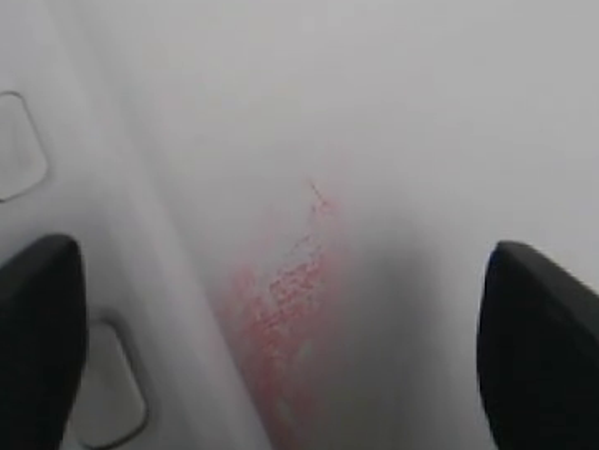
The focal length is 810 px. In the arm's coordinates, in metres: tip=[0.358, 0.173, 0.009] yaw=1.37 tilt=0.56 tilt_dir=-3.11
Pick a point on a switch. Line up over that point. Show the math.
Switch: at (106, 382)
Where the gripper would land: (301, 332)
Gap right in the image ≈ -0.026 m
Gap up in the image ≈ -0.006 m
Image right, in the arm's axes = (cos(yaw), sin(yaw)) = (cos(1.37), sin(1.37)) = (0.199, 0.980)
Image up, in the arm's axes = (-sin(yaw), cos(yaw)) = (-0.980, 0.199)
Move = gap right · image right + gap up · image up = -0.026 · (0.199, 0.980) + (-0.006) · (-0.980, 0.199) = (0.001, -0.027) m
Goal = tip + move = (0.358, 0.173) + (0.001, -0.027) = (0.359, 0.146) m
Length of the move = √(0.001² + (-0.027)²) = 0.027 m
Lined up to begin with (within 0.02 m)? 0.027 ≥ 0.02, so no
